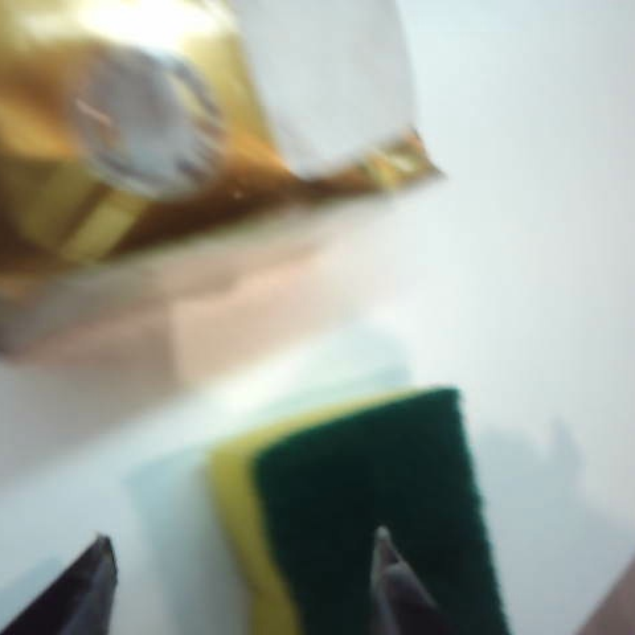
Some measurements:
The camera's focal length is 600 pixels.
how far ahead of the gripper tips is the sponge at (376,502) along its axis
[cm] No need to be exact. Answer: approximately 4cm
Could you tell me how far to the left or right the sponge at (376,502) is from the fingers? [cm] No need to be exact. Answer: right by 3cm
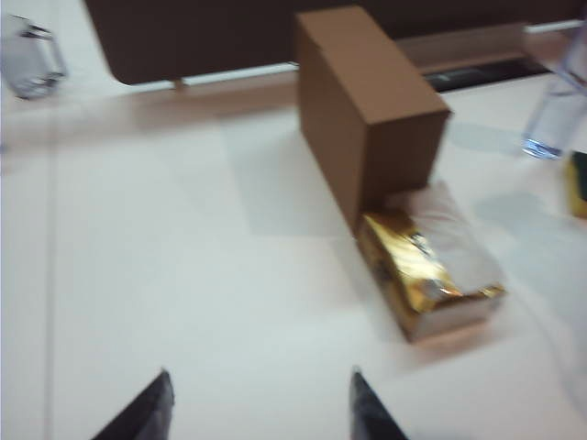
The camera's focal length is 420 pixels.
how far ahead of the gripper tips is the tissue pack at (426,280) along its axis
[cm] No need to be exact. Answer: approximately 27cm
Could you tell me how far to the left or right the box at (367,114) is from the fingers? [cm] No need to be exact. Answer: right by 7cm
